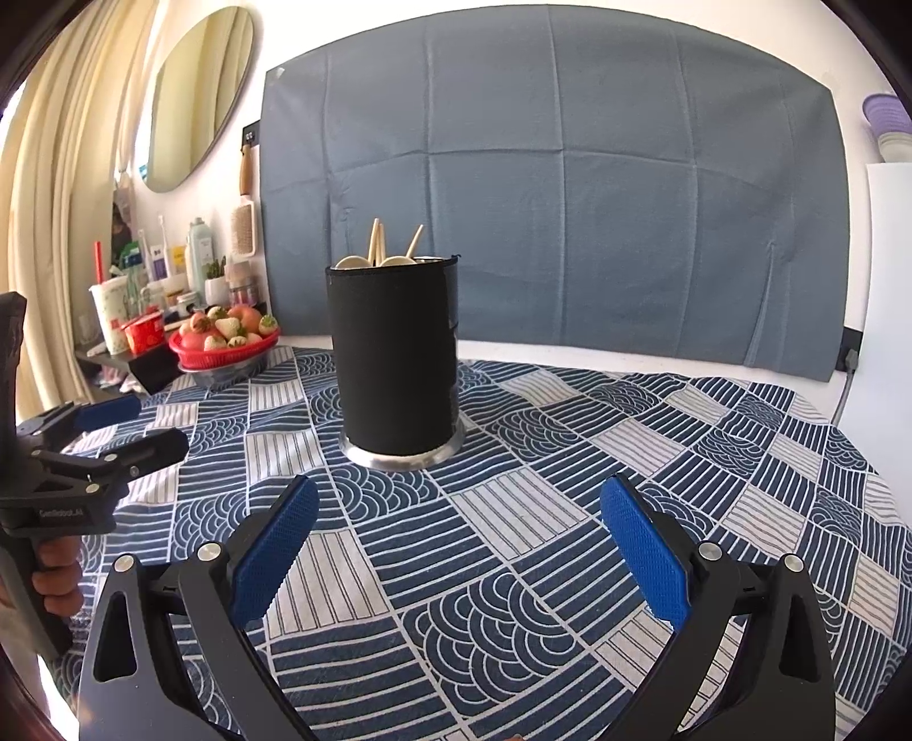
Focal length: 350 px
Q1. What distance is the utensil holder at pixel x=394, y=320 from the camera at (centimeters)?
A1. Depth: 23.6 cm.

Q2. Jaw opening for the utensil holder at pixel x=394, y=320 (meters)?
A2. It's about 0.095 m across.

